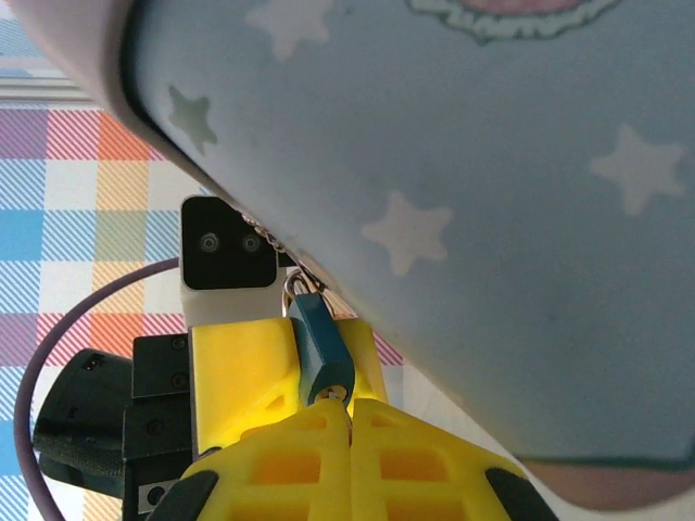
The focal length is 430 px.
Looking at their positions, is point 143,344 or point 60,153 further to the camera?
point 60,153

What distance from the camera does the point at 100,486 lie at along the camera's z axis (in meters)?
0.236

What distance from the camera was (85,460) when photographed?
0.220 meters

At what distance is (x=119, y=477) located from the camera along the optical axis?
0.232 meters

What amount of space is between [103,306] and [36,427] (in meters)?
0.561

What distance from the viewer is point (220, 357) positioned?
11.5cm

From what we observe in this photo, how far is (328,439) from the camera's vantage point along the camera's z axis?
0.240 ft

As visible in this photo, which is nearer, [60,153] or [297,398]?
[297,398]

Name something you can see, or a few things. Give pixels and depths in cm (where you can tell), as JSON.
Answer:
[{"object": "key", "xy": [342, 396]}, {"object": "pastel tin", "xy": [490, 218]}, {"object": "small blue padlock", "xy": [318, 344], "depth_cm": 10.2}]

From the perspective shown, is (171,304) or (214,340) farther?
(171,304)

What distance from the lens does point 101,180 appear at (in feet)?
2.393

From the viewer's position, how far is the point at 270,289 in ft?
0.651

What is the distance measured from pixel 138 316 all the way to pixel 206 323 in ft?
1.968

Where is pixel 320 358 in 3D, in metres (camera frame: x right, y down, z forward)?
(-0.005, 0.023, 0.099)

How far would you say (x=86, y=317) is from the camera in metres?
0.709

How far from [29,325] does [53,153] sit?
29.5 cm

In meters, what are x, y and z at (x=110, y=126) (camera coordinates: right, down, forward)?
(-0.405, -0.236, 0.737)

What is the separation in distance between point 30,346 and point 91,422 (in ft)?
2.063
